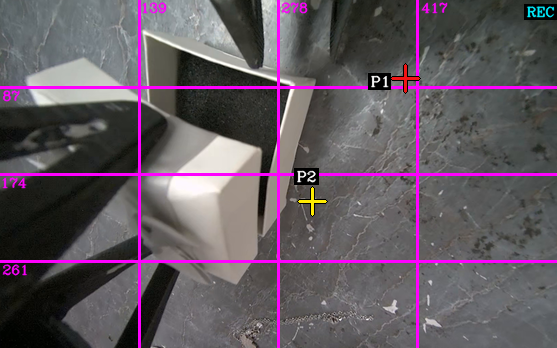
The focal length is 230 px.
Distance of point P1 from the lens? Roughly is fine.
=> 97 millimetres
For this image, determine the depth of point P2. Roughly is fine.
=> 136 millimetres
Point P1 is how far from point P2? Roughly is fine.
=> 76 millimetres
